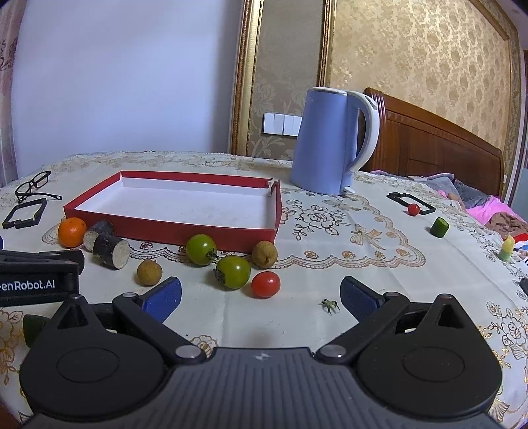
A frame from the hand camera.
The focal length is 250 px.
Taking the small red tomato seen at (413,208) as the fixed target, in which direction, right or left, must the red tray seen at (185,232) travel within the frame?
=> Right
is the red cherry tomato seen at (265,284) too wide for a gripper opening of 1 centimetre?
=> Yes
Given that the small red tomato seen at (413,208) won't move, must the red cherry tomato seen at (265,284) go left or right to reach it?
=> Right
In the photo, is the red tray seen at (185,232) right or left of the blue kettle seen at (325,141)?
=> Left
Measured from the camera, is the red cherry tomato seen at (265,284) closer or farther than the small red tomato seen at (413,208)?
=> Closer
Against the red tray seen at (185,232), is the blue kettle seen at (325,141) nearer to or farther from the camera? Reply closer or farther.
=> Farther
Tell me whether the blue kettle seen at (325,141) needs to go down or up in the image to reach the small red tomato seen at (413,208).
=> Down
